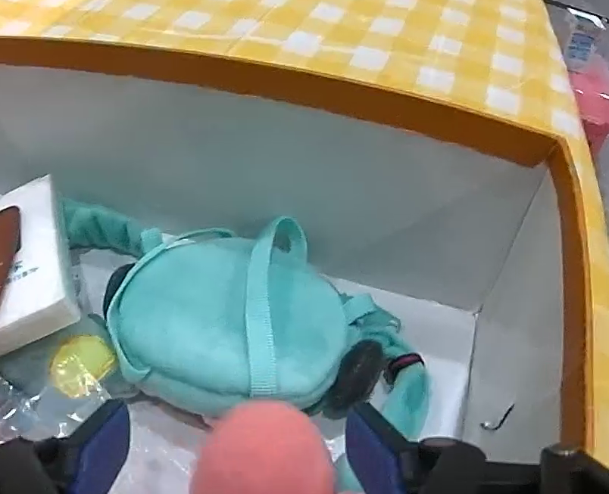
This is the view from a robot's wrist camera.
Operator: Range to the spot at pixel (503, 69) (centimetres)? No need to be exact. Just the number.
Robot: 45
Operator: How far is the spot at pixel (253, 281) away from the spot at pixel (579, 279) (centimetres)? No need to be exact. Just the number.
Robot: 13
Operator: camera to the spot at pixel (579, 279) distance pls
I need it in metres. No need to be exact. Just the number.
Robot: 0.16
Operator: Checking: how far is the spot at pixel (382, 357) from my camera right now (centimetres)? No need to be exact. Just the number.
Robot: 23
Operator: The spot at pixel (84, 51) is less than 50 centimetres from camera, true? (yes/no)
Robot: Yes.
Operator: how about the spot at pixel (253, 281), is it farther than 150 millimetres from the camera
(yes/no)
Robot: Yes.
